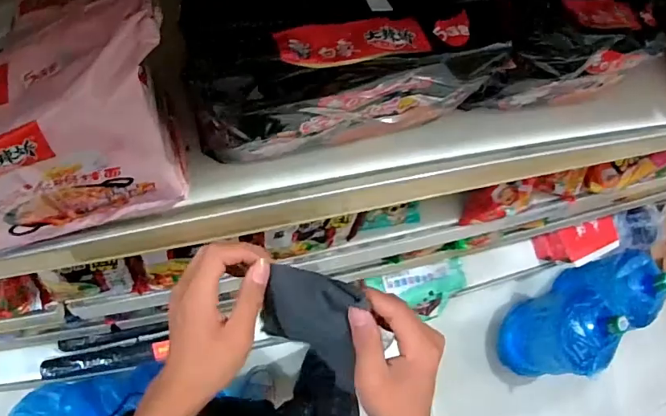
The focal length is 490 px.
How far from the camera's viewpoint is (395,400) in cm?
35.1

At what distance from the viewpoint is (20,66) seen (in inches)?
8.78

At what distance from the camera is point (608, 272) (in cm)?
115.7

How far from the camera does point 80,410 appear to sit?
840mm

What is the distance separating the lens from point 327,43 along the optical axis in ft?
0.87

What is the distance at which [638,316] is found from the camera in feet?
3.63

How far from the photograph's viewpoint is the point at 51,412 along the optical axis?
0.83 m

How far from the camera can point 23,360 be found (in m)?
1.00

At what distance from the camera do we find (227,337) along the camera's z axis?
34.9cm

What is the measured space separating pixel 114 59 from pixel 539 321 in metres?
1.25

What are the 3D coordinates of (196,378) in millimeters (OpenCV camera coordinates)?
(-101, 128, 344)

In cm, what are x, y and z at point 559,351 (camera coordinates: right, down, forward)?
(59.2, 36.6, 114.2)

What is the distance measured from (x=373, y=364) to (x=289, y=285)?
0.09m

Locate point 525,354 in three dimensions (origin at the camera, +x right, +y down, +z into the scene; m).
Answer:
(0.533, 0.399, 1.241)
